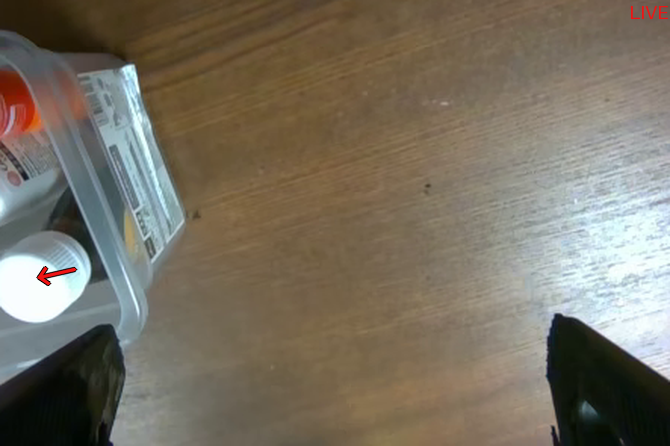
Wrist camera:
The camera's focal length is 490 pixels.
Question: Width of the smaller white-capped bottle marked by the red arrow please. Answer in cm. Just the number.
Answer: 3.6

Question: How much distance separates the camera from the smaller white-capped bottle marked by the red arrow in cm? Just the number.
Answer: 17.7

